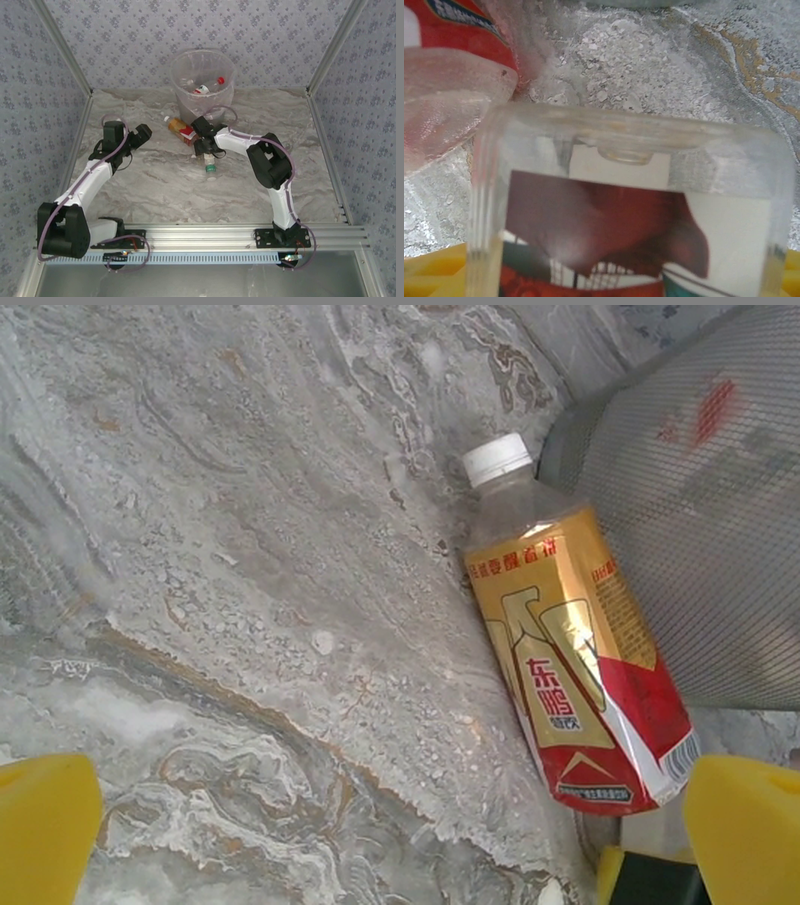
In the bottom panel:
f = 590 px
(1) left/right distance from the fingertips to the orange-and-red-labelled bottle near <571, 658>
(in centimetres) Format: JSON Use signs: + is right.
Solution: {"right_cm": 8.0}
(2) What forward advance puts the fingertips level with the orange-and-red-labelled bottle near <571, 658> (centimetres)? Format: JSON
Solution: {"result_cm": 14.9}
